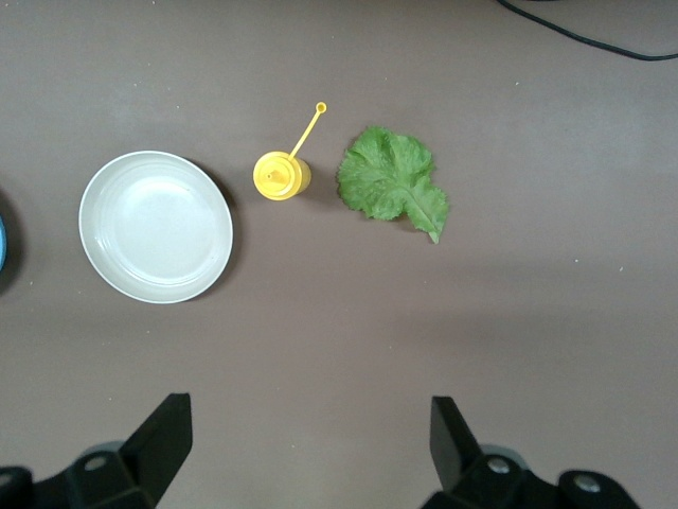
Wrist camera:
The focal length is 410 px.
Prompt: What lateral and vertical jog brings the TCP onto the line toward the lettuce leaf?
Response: right 7.2 centimeters, then up 13.0 centimeters

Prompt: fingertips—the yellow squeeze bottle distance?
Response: 26.7 centimeters

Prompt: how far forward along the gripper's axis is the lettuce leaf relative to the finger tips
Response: 37.5 centimeters

